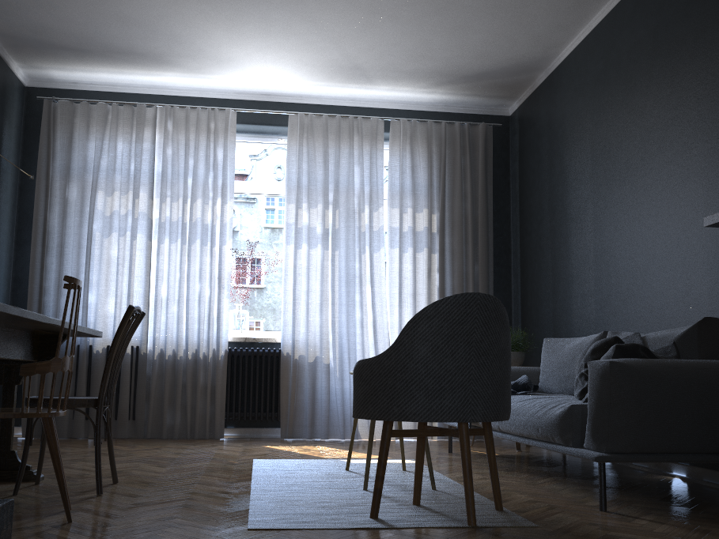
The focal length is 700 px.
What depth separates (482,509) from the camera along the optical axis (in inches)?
107

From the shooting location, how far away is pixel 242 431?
5802 millimetres

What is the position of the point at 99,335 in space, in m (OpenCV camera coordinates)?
(-1.32, 0.33, 3.52)

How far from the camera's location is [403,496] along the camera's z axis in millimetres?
2965

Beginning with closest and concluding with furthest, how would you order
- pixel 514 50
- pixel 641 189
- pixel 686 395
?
pixel 686 395 < pixel 641 189 < pixel 514 50

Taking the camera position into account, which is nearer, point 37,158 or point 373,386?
point 373,386

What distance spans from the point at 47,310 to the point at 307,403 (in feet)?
7.33

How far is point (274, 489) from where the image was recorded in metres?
3.10

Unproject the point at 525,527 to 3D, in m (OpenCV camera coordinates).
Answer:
(0.57, 0.89, 2.40)

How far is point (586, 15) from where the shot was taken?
4.90 meters

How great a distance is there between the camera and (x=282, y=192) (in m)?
6.37

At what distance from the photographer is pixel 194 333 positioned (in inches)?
225

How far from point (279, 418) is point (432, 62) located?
3.12 meters

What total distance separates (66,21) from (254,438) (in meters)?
3.47

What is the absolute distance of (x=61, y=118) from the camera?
5815 millimetres

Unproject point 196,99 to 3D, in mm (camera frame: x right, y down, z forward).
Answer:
(-1434, -1497, 6197)

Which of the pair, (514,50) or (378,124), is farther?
(378,124)

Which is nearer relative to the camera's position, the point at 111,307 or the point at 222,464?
the point at 222,464

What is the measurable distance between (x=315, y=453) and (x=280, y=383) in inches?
46.8

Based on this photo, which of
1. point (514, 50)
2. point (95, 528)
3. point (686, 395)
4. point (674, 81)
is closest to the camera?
point (95, 528)

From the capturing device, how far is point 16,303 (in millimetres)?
5720

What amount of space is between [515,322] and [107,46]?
13.3 feet

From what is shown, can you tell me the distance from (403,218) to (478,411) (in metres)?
3.71
